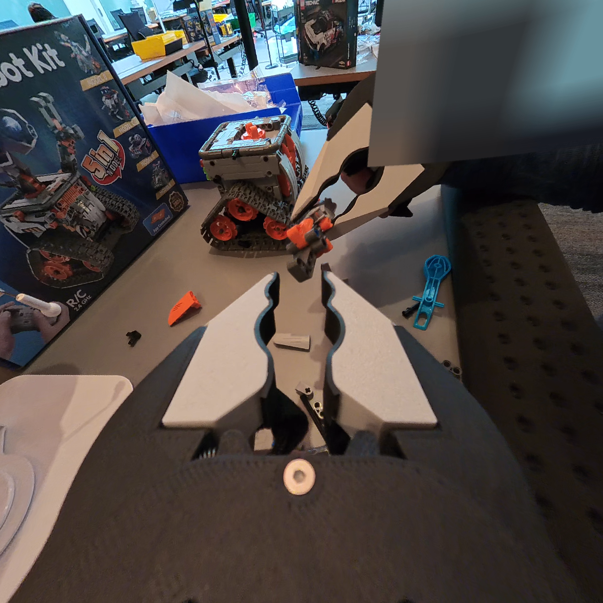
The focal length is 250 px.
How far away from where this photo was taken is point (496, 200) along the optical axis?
0.304 m

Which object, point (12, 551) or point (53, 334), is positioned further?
point (53, 334)

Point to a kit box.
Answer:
(75, 182)

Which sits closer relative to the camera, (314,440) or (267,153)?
(314,440)

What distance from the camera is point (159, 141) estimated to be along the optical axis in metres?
0.435

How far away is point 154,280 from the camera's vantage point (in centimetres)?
33.8

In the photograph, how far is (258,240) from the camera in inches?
13.74

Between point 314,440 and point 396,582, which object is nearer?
point 396,582

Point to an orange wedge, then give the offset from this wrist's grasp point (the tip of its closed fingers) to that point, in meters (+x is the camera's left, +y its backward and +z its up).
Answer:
(184,306), offset (0.131, -0.132, -0.022)

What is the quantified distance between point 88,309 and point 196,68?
2934mm

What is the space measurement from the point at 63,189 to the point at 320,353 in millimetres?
333

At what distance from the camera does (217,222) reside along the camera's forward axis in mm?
337

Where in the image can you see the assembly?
(308, 240)

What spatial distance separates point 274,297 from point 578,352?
0.756ft

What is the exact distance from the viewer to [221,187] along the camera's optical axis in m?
0.321

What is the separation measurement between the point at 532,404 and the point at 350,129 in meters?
0.234

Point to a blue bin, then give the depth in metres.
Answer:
(182, 143), 0.436 metres

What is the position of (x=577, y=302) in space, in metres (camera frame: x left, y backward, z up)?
(-0.232, -0.213, -0.001)

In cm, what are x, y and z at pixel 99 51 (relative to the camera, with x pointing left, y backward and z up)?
(23.3, -29.2, 28.8)

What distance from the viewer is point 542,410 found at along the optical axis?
0.169 metres

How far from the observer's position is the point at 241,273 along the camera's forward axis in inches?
12.70
